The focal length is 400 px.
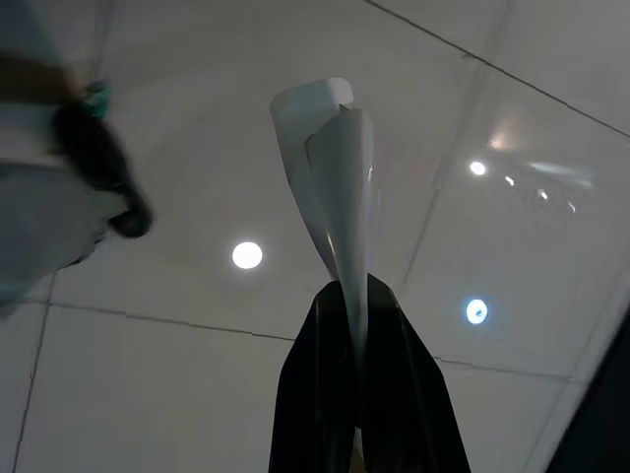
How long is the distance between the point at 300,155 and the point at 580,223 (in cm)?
97.1

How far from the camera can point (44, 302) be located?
59.8 cm

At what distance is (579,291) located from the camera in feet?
3.082

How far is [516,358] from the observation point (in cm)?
92.6

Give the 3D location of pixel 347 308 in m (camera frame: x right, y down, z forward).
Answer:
(0.007, 0.015, 0.081)

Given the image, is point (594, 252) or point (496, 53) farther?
point (594, 252)

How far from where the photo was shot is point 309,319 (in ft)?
0.260

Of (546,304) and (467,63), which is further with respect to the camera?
(546,304)

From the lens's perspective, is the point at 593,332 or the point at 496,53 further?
the point at 593,332

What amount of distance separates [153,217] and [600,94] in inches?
35.70

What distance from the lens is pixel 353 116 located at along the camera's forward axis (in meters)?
0.094

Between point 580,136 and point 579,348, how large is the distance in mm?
532

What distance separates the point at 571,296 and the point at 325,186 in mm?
1049

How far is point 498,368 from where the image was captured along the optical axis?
912 millimetres

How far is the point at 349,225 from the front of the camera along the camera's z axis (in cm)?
8.5

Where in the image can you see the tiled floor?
(149, 394)

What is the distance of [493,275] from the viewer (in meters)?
0.838

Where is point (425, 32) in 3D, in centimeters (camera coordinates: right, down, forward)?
(18.5, -33.5, 66.2)
